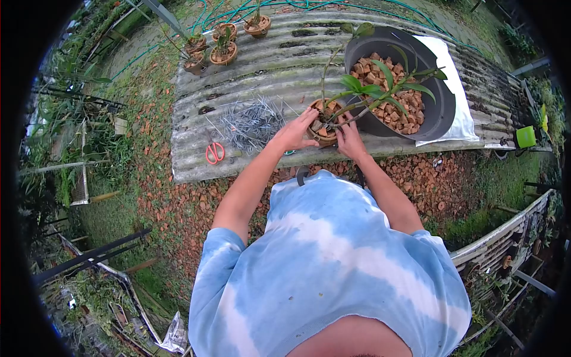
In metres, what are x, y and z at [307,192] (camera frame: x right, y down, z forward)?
(0.026, 0.022, 0.410)

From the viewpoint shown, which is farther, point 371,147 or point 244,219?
point 371,147

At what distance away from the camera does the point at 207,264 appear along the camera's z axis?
0.820 feet

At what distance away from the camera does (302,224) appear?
0.971 ft

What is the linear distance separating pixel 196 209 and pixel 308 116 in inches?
52.97

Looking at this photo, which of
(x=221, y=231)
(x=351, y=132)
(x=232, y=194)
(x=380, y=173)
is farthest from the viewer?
(x=351, y=132)

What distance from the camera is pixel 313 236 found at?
258 mm

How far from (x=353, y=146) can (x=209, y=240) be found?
18.08 inches

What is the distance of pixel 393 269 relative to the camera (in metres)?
0.18

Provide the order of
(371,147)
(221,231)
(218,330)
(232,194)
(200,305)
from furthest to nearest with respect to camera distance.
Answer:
(371,147), (232,194), (221,231), (200,305), (218,330)

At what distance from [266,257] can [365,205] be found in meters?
0.24

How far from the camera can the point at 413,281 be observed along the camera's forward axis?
17.1cm

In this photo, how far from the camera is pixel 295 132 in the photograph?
515mm

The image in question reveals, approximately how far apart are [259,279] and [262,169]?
29.5 centimetres

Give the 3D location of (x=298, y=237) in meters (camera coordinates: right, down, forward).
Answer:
(0.003, 0.080, 0.260)

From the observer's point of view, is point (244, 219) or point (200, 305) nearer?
point (200, 305)

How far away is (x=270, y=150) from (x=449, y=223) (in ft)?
5.81

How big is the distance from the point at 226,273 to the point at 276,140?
0.38 meters

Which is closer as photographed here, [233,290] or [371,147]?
[233,290]

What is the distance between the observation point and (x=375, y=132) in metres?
0.77

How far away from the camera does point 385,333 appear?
12.3 cm

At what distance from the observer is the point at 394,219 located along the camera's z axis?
0.38 m

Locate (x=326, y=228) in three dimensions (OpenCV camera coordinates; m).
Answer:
(0.047, 0.071, 0.278)
